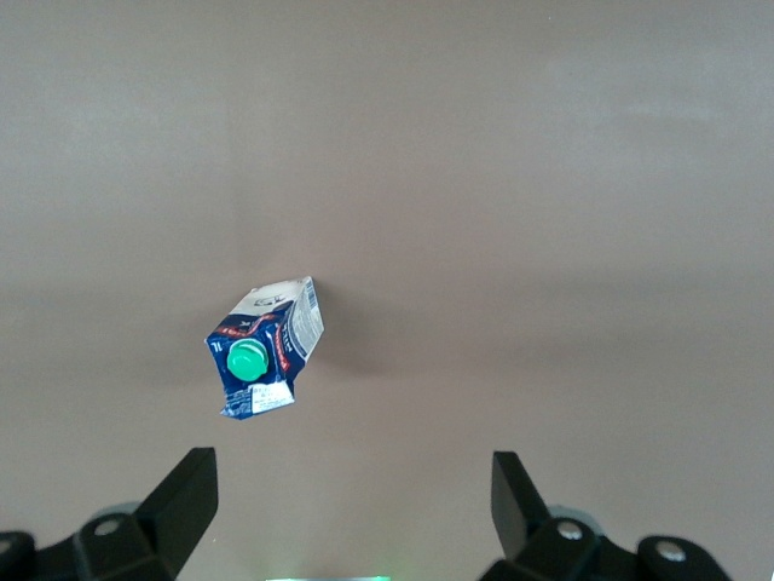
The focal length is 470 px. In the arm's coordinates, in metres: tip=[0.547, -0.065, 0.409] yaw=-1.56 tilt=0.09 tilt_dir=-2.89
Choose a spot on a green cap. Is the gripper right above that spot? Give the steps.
Green cap: pixel (248, 357)
Where the gripper would land: (369, 272)
Error right in the picture ≈ -0.098 m
Error up in the picture ≈ -0.037 m
Picture right, in the arm's axes = (cos(yaw), sin(yaw)) = (cos(-1.56), sin(-1.56)) = (0.011, -1.000)
Picture up, in the arm's axes = (-sin(yaw), cos(yaw)) = (1.000, 0.011)
Move = error right × picture right + error up × picture up = -0.098 × (0.011, -1.000) + (-0.037) × (1.000, 0.011) = (-0.038, 0.098) m
Goal = tip + move = (0.547, -0.065) + (-0.038, 0.098) = (0.509, 0.033) m
Distance to move = √((-0.038)² + 0.098²) = 0.105 m
Lined up (within 0.02 m)? 0.105 ≥ 0.02, so no
